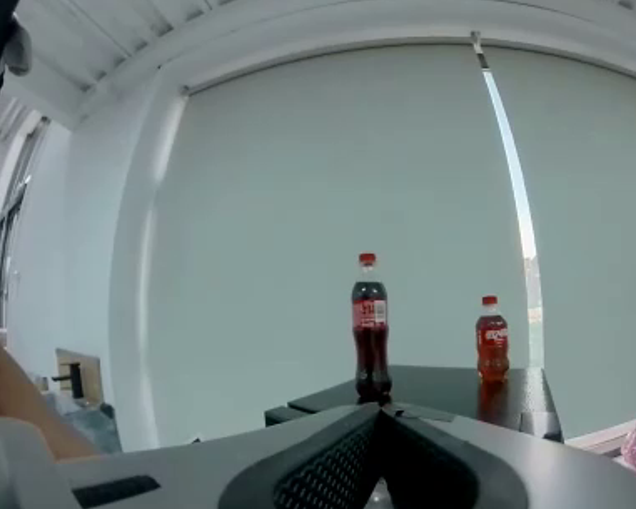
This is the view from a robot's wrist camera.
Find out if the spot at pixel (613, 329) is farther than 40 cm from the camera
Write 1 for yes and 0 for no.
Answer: 1
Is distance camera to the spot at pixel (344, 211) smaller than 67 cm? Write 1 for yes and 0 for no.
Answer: 0
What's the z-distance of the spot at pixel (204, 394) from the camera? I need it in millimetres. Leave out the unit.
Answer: 1001
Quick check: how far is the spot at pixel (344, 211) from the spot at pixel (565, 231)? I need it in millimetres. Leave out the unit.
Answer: 864
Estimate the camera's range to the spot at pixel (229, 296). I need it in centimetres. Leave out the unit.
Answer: 104.2
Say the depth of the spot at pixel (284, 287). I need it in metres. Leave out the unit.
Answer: 0.968
